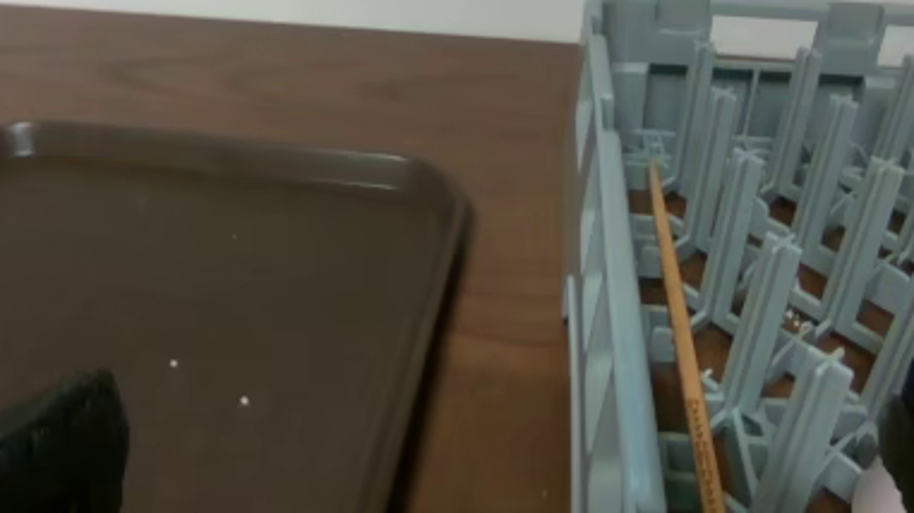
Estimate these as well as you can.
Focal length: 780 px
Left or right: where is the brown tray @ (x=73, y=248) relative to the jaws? left
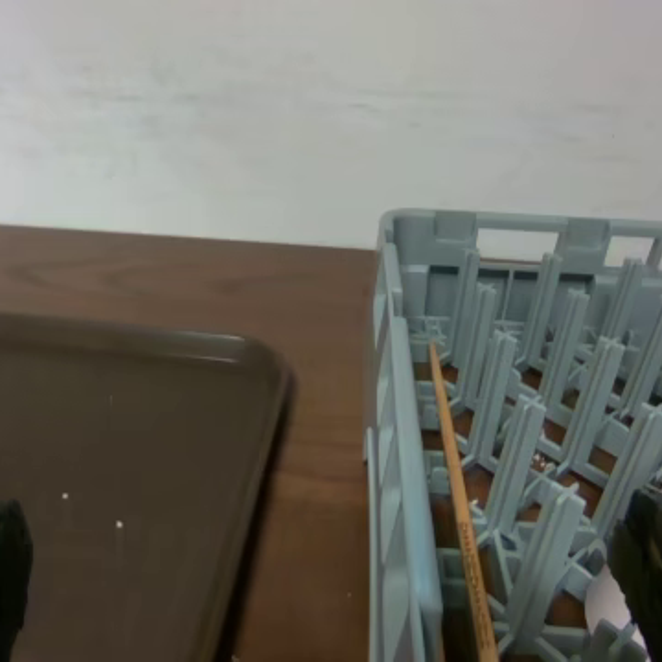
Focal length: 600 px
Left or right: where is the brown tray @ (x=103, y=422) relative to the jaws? left
